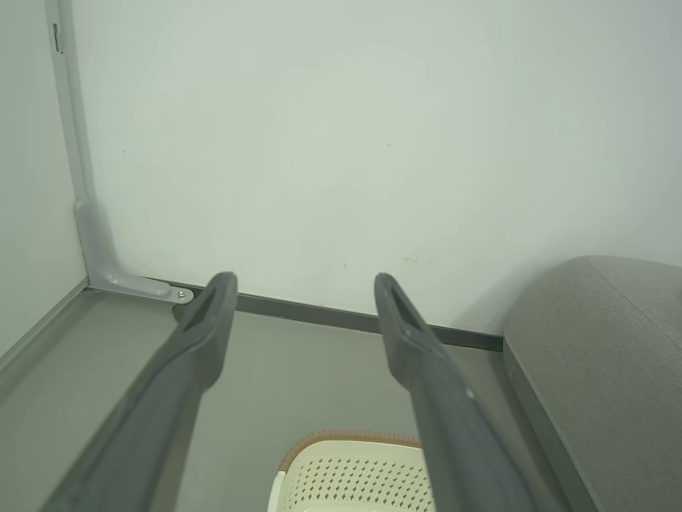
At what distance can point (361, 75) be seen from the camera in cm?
54.8

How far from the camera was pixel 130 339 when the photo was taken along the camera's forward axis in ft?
2.044

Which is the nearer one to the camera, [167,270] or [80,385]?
[80,385]

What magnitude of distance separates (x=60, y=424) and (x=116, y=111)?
511 millimetres

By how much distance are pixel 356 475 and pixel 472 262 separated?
46.9 cm

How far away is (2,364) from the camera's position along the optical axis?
0.445 meters

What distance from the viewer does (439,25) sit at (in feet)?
1.710

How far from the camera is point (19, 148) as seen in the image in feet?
1.415

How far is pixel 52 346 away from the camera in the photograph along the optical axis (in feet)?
1.809

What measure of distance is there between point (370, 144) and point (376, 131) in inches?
0.91

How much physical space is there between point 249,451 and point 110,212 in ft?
1.699

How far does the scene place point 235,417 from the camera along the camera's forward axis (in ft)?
1.840

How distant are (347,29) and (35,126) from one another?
1.573 feet

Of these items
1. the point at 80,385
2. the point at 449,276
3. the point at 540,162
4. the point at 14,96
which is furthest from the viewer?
the point at 449,276

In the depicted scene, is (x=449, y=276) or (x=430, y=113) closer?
(x=430, y=113)

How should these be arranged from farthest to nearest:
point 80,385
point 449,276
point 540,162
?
point 449,276, point 540,162, point 80,385

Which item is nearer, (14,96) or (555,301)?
(14,96)

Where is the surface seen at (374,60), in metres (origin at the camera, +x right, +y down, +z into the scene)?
(0.050, -0.295, 0.540)

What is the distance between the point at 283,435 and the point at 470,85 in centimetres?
64.1

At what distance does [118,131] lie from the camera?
1.836 feet

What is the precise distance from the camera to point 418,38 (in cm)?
52.8

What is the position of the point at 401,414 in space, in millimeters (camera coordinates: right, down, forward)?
(117, 305, 663)

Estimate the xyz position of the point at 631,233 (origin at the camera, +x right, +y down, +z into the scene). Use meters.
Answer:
(0.571, -0.044, 0.724)
